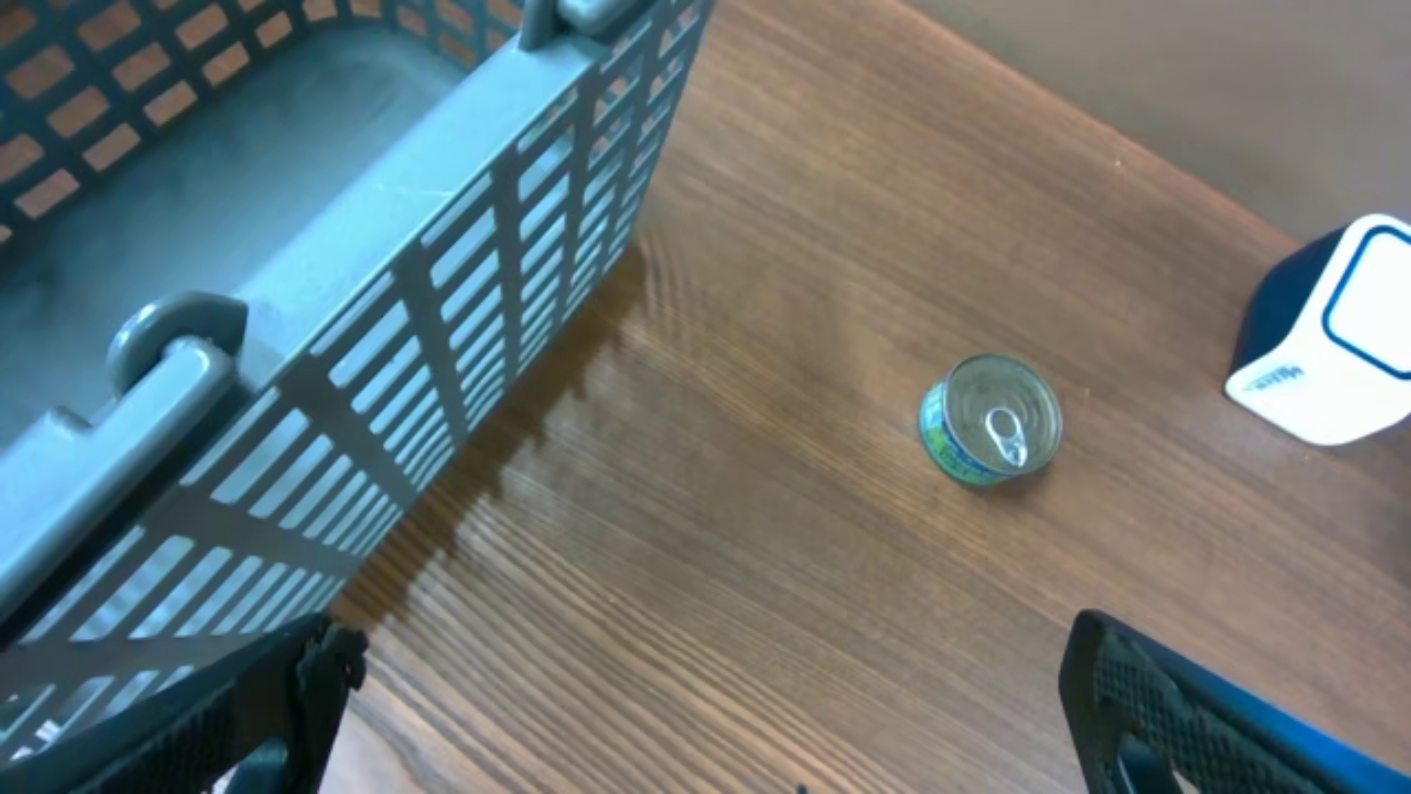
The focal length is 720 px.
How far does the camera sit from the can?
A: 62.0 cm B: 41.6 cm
B: 41.6 cm
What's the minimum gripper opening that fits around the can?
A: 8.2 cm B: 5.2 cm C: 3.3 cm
A: 8.2 cm
